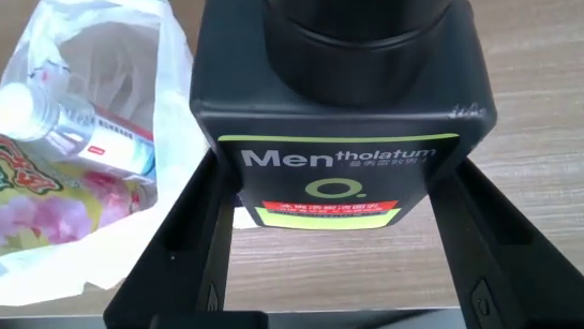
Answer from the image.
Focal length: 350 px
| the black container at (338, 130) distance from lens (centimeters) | 7.5 |
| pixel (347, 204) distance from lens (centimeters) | 11.7 |
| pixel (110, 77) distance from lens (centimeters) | 45.7 |
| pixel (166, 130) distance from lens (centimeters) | 32.1 |
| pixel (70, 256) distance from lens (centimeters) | 27.9 |
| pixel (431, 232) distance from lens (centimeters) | 32.5 |
